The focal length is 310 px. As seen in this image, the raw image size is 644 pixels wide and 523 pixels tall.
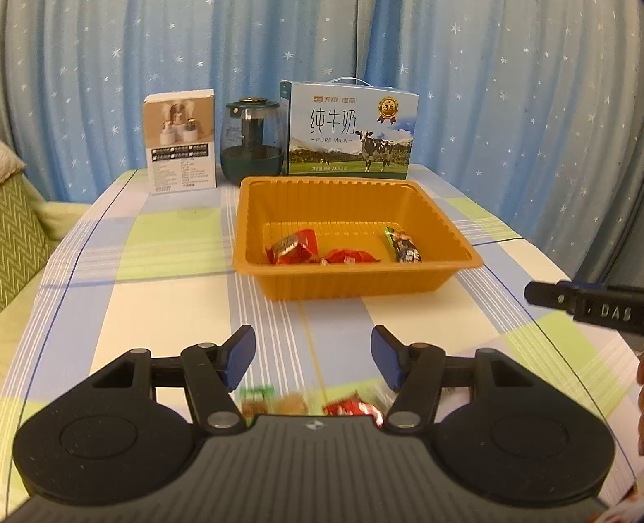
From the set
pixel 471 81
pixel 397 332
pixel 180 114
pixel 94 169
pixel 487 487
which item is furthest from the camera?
pixel 94 169

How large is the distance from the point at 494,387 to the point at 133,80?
1.064 meters

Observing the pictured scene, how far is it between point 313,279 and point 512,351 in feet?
0.791

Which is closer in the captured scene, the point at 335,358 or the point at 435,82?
the point at 335,358

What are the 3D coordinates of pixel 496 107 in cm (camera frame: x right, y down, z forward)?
(52.1, -45.2, 72.4)

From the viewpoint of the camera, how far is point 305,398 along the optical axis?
24.3 centimetres

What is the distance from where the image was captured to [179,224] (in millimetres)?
440

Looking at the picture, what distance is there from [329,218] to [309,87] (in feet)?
0.849

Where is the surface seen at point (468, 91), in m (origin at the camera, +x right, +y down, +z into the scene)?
(0.415, -0.476, 0.706)

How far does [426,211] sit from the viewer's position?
0.426 meters

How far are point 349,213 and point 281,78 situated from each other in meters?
0.558

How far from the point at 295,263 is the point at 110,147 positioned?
0.894m

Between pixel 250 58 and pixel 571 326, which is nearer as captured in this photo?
pixel 571 326

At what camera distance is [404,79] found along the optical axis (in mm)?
678

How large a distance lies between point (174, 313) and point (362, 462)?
302 millimetres

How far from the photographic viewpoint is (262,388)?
0.230 metres

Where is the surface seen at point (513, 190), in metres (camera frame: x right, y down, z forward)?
(0.666, -0.243, 0.905)

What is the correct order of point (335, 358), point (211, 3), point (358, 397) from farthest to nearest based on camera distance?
1. point (211, 3)
2. point (335, 358)
3. point (358, 397)

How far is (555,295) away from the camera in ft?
0.602

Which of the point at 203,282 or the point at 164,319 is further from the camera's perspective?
the point at 203,282

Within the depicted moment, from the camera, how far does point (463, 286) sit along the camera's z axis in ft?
1.253

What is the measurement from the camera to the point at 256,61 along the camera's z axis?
0.702 m

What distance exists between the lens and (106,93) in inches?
27.17
